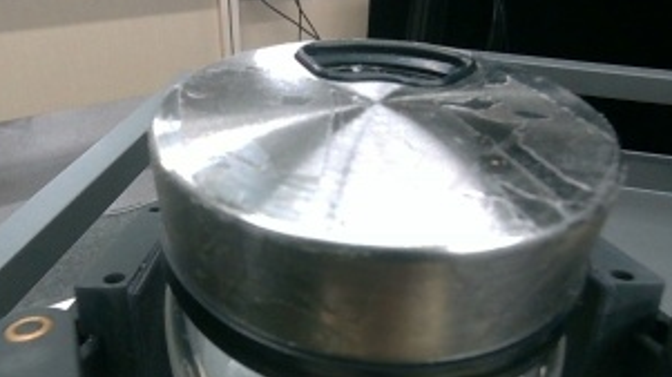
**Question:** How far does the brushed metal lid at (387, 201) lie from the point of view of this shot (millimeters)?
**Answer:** That's 53mm.

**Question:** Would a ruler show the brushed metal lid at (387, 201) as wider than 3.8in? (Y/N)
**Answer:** N

